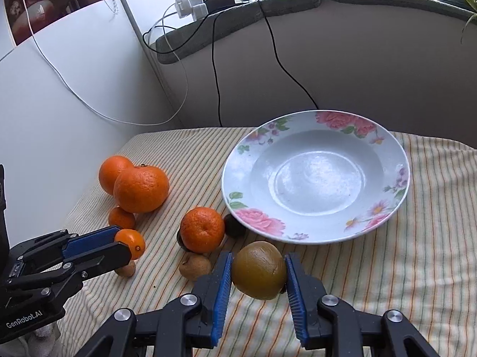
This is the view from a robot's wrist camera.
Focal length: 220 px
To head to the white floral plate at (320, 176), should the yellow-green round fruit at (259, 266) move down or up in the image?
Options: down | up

up

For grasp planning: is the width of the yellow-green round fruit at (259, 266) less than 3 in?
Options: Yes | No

Yes

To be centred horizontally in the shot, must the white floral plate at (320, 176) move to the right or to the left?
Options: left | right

left

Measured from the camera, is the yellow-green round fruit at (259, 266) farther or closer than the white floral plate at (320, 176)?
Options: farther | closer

closer

